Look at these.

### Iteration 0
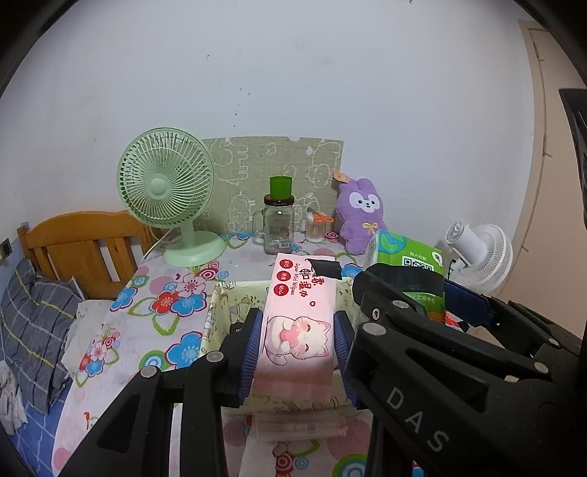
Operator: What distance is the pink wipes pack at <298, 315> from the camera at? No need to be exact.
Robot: 12 centimetres.

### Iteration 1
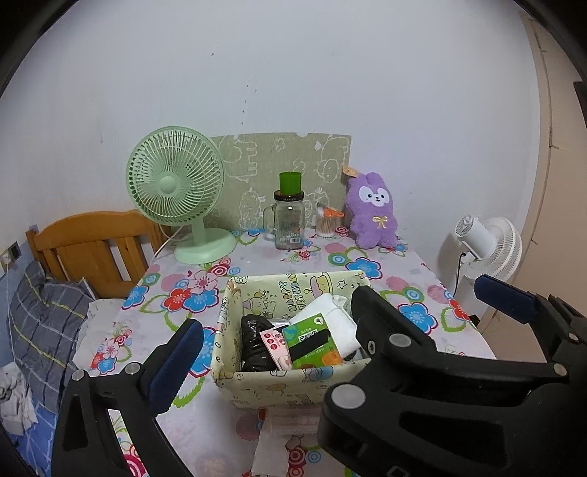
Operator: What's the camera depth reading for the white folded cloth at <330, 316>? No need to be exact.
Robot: 28 centimetres.
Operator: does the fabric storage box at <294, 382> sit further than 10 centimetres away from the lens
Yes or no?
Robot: Yes.
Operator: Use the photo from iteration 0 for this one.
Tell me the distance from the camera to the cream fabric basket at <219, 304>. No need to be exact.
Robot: 28 centimetres.
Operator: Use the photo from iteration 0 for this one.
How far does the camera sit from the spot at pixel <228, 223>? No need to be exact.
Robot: 66 centimetres.
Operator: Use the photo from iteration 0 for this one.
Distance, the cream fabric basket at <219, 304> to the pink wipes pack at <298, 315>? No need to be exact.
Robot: 20 centimetres.
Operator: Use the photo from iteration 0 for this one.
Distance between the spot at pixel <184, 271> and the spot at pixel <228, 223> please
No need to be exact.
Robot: 23 centimetres.
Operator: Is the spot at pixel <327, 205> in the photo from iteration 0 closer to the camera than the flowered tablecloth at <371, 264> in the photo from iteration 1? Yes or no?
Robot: No.
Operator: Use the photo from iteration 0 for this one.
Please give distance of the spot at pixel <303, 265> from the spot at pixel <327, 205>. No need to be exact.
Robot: 56 centimetres.
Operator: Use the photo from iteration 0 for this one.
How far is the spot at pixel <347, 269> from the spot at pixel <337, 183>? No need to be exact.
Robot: 28 centimetres.
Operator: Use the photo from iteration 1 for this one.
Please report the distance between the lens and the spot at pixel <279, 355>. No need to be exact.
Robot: 26 centimetres.
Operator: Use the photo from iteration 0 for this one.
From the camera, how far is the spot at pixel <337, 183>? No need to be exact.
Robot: 64 centimetres.
